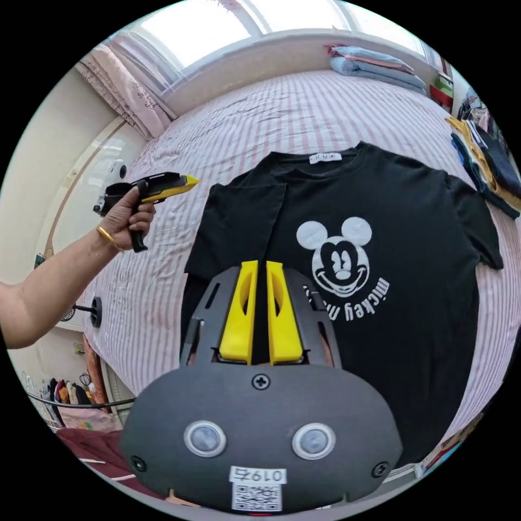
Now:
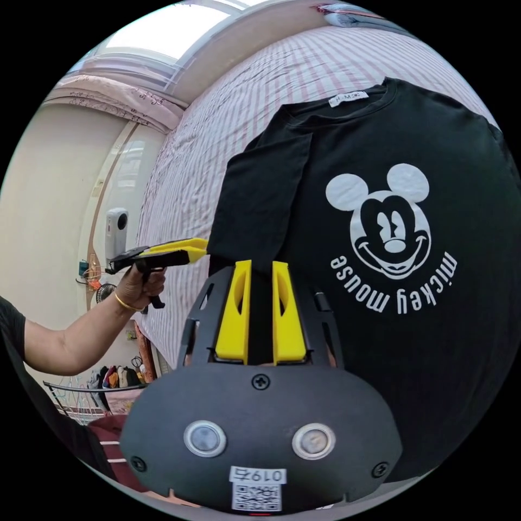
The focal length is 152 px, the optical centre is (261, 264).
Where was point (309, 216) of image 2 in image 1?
[281, 250]
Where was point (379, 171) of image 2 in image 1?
[337, 221]
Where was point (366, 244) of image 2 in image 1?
[323, 273]
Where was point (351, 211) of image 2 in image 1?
[314, 250]
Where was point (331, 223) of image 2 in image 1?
[298, 257]
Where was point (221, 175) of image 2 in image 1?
[203, 200]
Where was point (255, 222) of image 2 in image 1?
[235, 250]
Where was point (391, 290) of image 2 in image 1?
[341, 304]
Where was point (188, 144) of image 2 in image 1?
[170, 159]
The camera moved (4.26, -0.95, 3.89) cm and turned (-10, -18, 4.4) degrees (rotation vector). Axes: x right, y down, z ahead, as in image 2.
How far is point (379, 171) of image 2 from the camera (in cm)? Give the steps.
Match in image 1: (337, 221)
Lens distortion: too large to triangulate
Depth by eye ≈ 11.5 cm
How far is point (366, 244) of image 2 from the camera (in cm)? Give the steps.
Match in image 1: (323, 273)
Lens distortion: too large to triangulate
Depth by eye ≈ 12.6 cm
